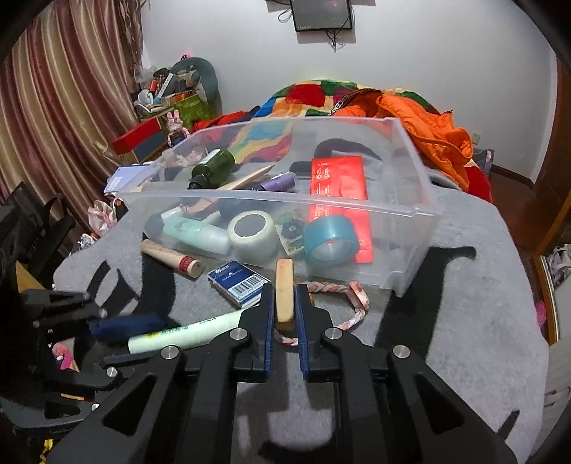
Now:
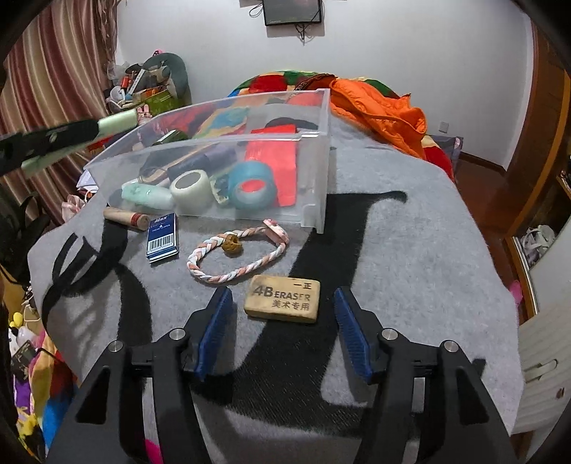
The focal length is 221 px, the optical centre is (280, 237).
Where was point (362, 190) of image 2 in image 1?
[435, 243]
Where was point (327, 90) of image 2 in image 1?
[398, 121]
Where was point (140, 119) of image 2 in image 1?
[170, 125]
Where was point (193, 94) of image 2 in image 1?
[223, 100]
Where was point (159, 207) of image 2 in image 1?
[211, 250]
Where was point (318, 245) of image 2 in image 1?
[400, 314]
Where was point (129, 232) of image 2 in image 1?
[176, 277]
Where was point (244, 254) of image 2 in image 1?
hidden
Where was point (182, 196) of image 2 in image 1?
[245, 245]
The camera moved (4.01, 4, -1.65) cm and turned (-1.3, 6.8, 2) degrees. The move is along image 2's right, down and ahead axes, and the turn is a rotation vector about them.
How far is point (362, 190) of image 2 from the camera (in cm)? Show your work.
In image 1: (435, 243)
Lens distortion: too large to triangulate
Depth ≈ 18.7 cm
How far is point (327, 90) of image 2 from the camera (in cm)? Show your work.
In image 1: (398, 121)
Lens distortion: too large to triangulate
Depth ≈ 20.5 cm
